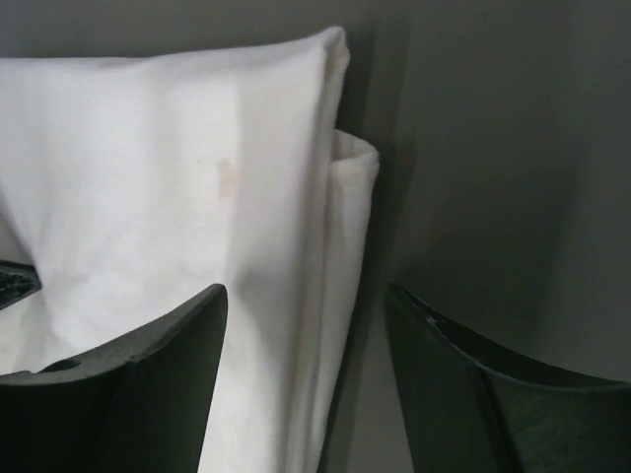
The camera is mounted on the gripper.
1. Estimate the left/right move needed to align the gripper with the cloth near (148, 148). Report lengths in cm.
Left: 7.4 cm
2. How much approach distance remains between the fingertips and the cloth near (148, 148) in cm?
6.8 cm
